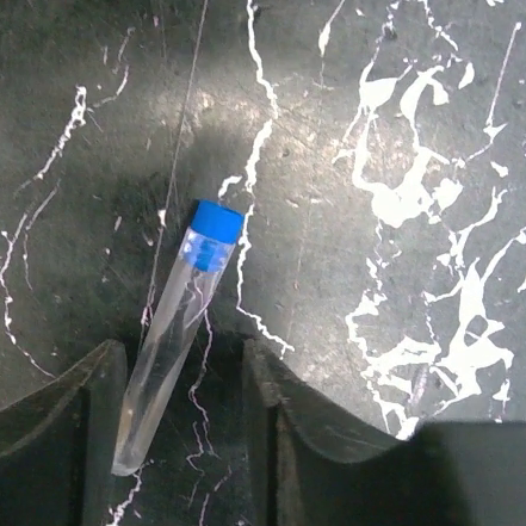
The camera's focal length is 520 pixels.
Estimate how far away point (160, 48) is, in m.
0.135
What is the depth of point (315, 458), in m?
0.062
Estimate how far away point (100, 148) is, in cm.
14.0
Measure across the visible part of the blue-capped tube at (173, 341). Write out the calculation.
Real size ≈ 1.3 cm
Endpoints: (148, 331), (189, 348)
Size in the image = √((189 − 148)² + (348 − 331)²) = 44 px
